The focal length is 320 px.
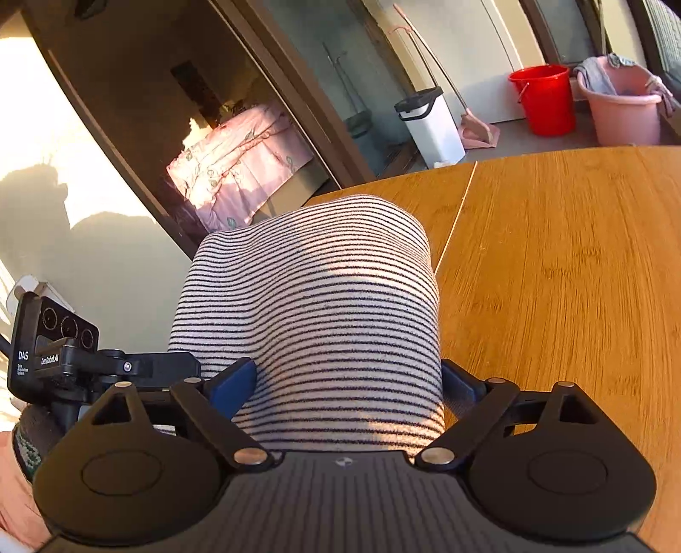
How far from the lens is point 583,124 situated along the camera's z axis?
1095 millimetres

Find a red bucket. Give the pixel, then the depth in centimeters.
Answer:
(541, 98), 106.1 centimeters

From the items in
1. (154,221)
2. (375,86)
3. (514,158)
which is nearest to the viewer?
(514,158)

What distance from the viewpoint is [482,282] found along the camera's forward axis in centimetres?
19.2

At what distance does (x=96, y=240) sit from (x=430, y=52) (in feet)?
5.33

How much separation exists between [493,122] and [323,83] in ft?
3.42

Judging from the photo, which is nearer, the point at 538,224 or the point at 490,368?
the point at 490,368

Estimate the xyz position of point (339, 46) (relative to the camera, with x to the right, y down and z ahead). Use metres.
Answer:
(-0.033, -1.443, 1.474)

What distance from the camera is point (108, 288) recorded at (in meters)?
0.59

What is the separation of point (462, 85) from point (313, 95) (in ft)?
3.20

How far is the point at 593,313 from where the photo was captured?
0.432 ft

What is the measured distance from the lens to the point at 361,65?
1537 millimetres

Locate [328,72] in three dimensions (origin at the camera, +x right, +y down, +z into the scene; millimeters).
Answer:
(-102, -1296, 1569)

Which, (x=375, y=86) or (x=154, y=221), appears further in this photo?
(x=375, y=86)

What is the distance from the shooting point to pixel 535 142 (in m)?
1.21

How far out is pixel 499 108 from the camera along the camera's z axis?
1462 mm

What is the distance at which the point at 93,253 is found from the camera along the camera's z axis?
55.9 centimetres

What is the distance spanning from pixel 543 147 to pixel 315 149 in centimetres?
105.9
